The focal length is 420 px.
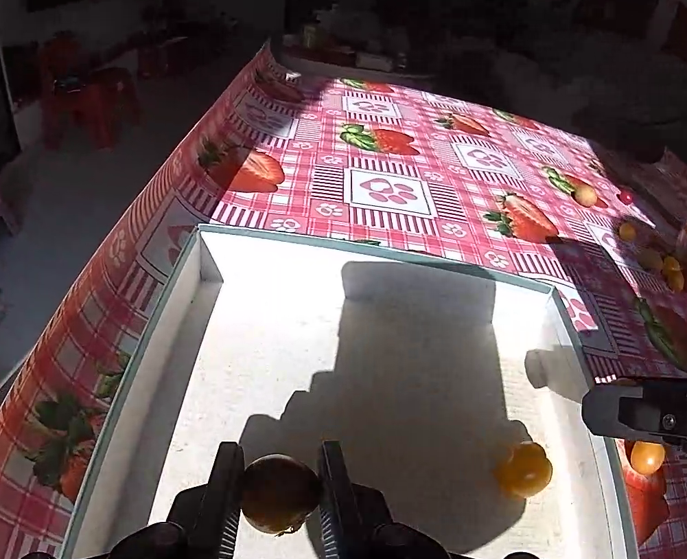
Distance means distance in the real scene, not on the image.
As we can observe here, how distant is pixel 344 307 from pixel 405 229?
10.5 centimetres

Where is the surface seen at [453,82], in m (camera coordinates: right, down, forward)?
(0.591, -1.020, 1.978)

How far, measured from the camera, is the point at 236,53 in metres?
2.93

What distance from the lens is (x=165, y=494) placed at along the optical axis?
13.5cm

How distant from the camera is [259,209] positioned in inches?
11.81

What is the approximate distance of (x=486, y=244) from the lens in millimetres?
316

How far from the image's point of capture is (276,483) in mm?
103

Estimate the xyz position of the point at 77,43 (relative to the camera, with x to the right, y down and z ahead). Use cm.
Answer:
(-121.8, -123.6, 155.5)

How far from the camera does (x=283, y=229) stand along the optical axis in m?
0.28

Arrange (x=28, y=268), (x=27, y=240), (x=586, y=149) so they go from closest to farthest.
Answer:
(x=586, y=149) < (x=28, y=268) < (x=27, y=240)

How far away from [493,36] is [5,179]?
2.79 m

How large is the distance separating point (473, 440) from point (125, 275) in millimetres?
186

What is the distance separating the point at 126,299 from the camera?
19.0 centimetres

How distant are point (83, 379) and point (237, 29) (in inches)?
153.35

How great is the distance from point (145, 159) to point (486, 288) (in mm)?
1611

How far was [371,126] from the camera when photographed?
0.48 meters

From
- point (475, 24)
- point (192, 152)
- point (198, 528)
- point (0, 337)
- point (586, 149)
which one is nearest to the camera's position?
point (198, 528)

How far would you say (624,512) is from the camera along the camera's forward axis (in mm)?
128

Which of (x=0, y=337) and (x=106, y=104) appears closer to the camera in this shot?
(x=0, y=337)

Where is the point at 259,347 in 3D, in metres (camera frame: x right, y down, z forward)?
(-0.040, 0.033, 0.199)

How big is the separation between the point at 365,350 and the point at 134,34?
332.2 centimetres

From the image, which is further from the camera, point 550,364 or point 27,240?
point 27,240

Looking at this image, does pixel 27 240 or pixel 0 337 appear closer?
pixel 0 337
